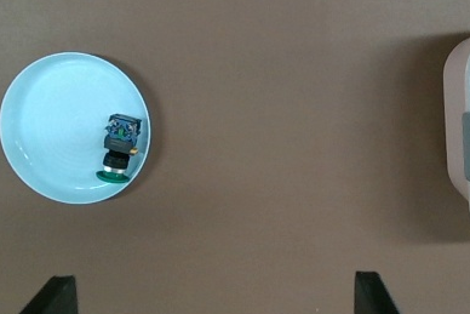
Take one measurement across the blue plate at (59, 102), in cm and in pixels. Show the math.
Real size ~ 18.3 cm
Opposite edges: (74, 52), (74, 203)
Size in pixels = 203 - 52 = 151 px
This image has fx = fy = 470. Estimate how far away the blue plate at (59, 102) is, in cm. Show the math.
Distance = focal length * real size / size in pixels = 470 * 18.3 / 151 = 57.0 cm
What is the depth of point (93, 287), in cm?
60.2
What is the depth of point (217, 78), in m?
0.565
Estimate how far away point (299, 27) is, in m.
0.554
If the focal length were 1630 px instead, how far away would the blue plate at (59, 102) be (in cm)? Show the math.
Distance = focal length * real size / size in pixels = 1630 * 18.3 / 151 = 197.5 cm
